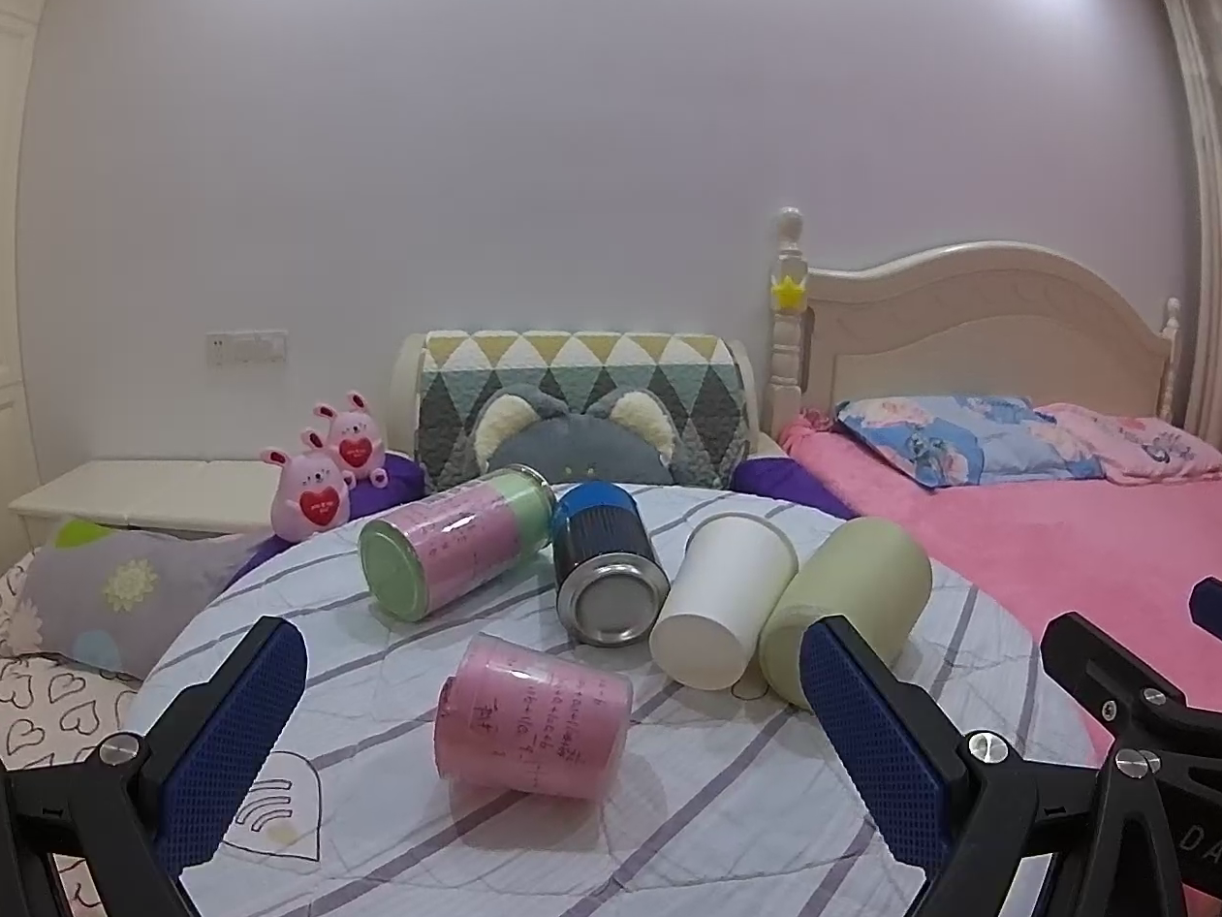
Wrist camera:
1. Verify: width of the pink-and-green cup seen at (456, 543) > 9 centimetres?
Nope.
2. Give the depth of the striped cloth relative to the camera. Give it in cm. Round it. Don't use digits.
Eighteen centimetres.
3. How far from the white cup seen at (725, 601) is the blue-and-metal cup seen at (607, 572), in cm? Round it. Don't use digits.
Seven centimetres.
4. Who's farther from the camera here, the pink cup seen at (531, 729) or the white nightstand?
The white nightstand.
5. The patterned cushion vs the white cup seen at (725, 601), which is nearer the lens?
The white cup.
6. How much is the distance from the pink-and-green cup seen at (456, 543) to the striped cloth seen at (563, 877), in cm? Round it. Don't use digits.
Twenty-one centimetres.
